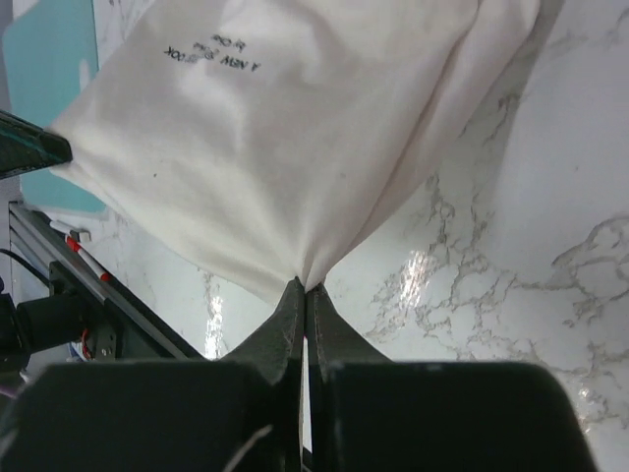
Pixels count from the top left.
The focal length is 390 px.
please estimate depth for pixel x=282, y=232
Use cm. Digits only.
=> 15.2
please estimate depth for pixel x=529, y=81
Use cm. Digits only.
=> 16.2
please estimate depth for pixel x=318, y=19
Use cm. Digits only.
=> 18.9
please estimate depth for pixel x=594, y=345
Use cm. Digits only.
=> 15.9
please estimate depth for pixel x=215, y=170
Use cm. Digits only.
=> 17.1
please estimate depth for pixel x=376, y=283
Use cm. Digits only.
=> 22.1
